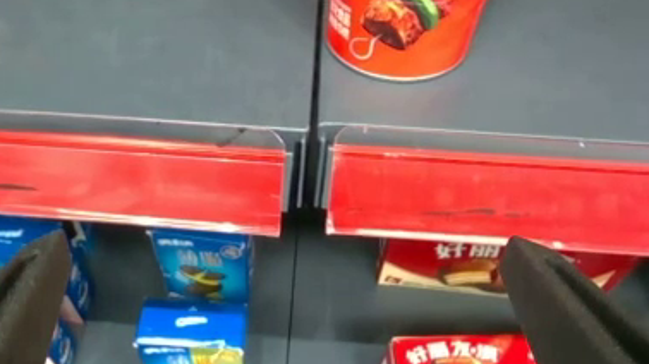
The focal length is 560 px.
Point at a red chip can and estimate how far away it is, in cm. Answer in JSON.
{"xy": [407, 4], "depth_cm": 23.5}
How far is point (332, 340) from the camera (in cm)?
66.0
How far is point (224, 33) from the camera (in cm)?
28.5
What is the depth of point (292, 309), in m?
0.682
